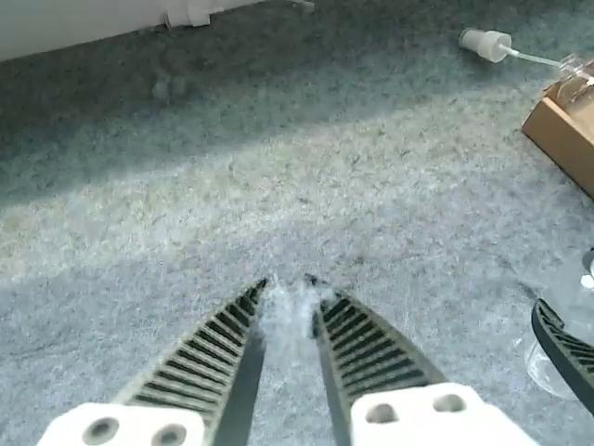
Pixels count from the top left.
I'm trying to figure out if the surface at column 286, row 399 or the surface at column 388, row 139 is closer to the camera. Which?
The surface at column 286, row 399.
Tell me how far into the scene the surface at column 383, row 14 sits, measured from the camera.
~0.409 meters.
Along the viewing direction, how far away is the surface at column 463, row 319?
~0.294 meters.
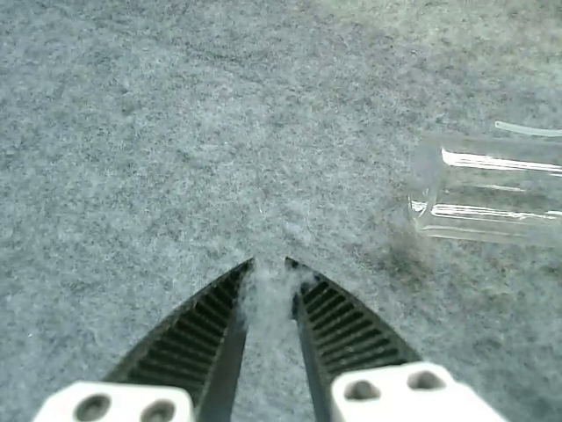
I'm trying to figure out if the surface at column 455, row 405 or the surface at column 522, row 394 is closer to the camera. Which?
The surface at column 455, row 405.
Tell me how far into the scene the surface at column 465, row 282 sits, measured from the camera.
~0.169 meters.
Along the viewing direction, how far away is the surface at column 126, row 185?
~0.190 meters.
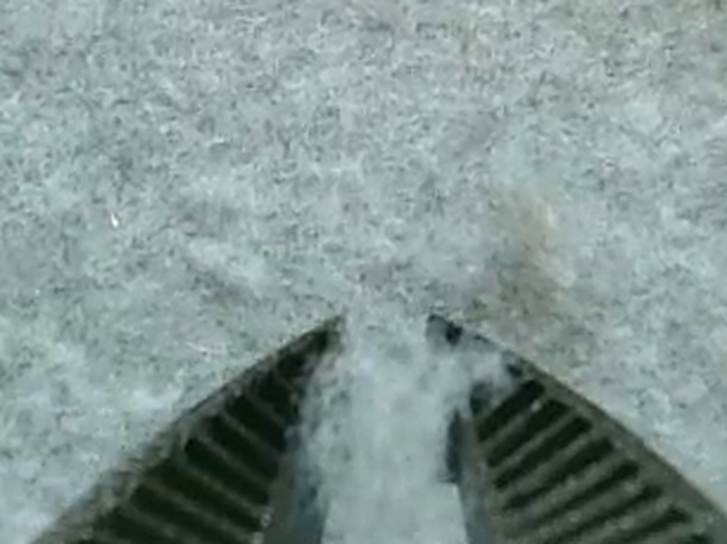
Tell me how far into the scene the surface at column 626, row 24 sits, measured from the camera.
~0.176 meters.
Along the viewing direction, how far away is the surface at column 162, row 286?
~0.170 meters.
